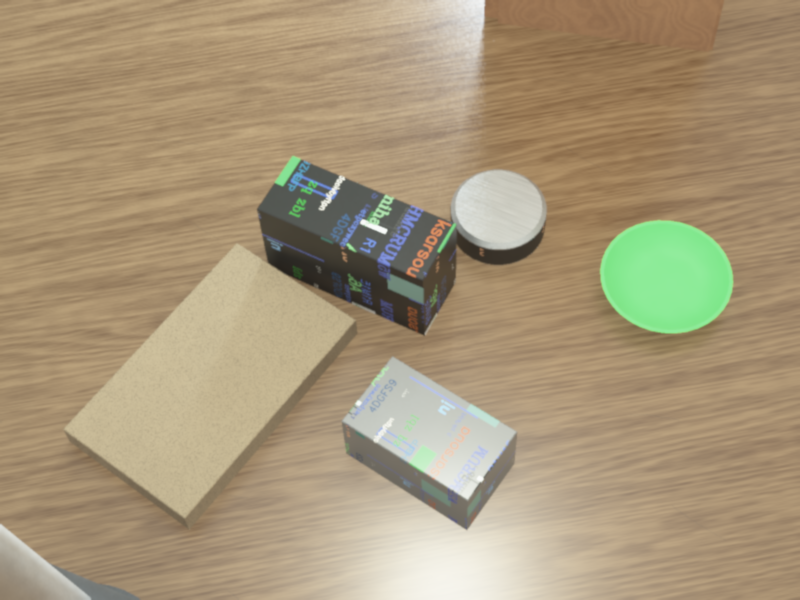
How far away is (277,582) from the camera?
116.3cm

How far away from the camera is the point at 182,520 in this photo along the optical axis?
1.18 metres

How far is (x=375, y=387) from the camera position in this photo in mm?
1176

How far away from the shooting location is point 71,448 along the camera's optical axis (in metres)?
1.23

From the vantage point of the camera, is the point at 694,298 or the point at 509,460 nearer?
the point at 509,460

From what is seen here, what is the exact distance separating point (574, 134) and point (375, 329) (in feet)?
0.91

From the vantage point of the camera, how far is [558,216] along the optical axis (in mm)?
1329

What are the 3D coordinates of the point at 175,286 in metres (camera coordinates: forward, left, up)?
(1.304, 0.200, 0.012)

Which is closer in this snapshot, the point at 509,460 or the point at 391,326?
the point at 509,460

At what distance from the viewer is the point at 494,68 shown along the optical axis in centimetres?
141.7

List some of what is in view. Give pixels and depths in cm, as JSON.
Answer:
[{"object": "bowl", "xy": [666, 276], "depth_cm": 129.0}, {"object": "can", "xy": [498, 217], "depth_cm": 128.9}]

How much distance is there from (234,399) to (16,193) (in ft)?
1.04

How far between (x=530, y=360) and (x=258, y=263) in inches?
9.93

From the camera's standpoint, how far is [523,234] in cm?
127.9

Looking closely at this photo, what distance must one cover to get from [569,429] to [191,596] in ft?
1.11

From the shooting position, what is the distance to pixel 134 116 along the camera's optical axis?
1.40 meters

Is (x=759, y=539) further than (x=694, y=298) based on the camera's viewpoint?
No

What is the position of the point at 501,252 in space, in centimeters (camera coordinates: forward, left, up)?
(128.2, -8.9, 4.2)
